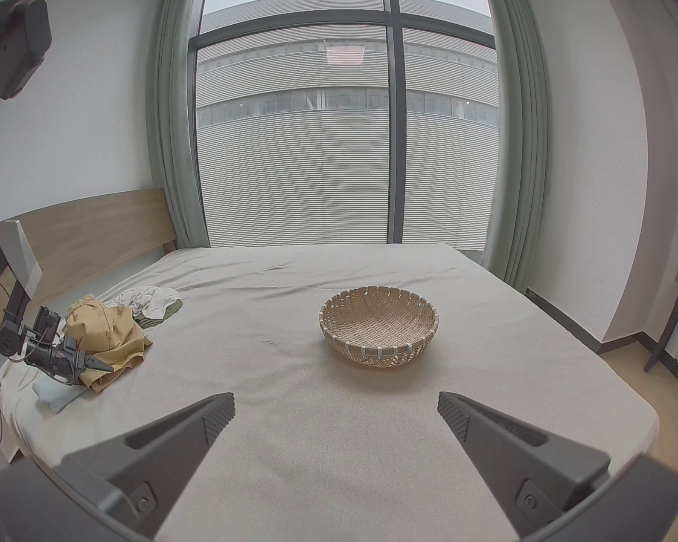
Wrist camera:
Tell me how far into the scene point (390,278) sits, measured from the camera. Report lengths in meters. Number only.
0.87
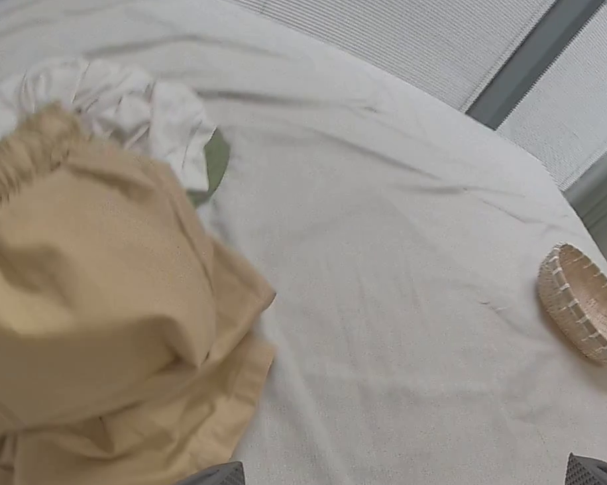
Tell me how far into the scene point (211,35) sits, measured from the camera. Report lengths in meters. Number only.
0.72
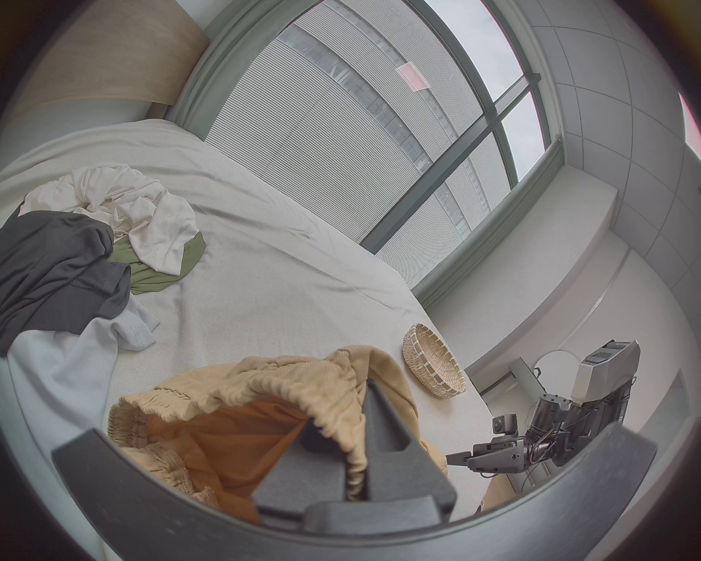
Tell me how far into the scene point (485,365) sits, measured from the camera. Report lengths in meters. Number only.
1.82
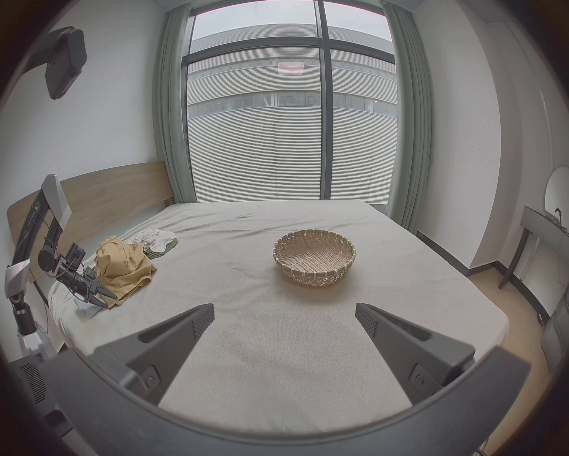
Tell me how far into the scene point (241,319) sits, measured from the camera. Report lengths in meters. Number only.
0.34
